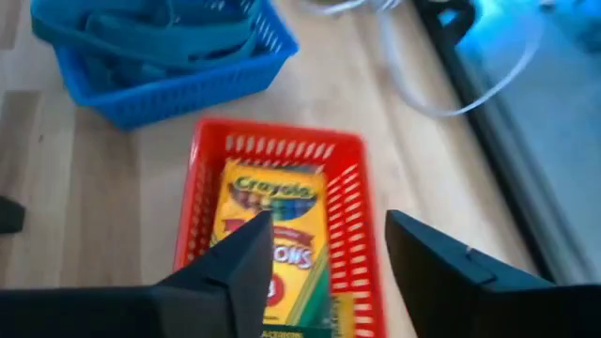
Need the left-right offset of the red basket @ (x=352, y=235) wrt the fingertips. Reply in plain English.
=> It comes to 2.0 cm right.
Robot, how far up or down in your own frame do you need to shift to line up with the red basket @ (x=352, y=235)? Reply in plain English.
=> It's 5.8 cm down.
